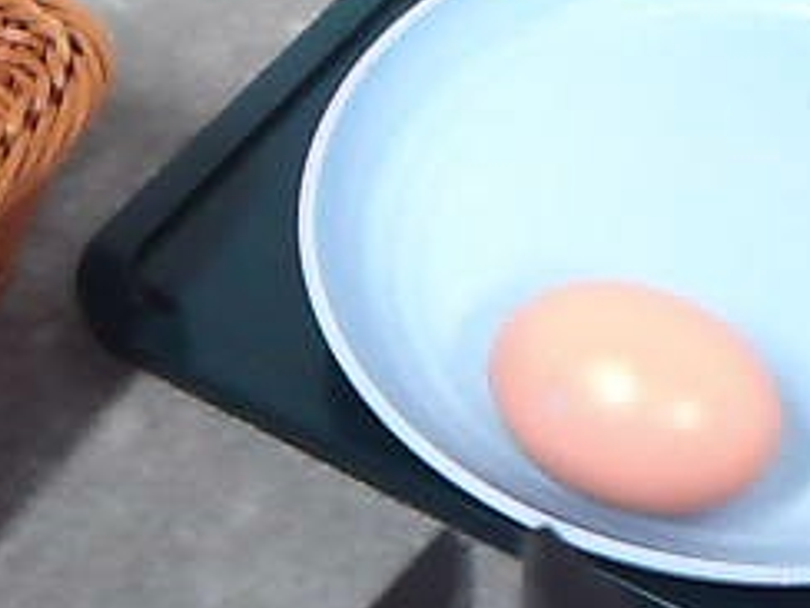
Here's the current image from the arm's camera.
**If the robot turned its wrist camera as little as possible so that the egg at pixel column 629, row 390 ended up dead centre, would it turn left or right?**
right

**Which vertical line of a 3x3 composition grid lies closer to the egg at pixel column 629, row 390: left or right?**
right

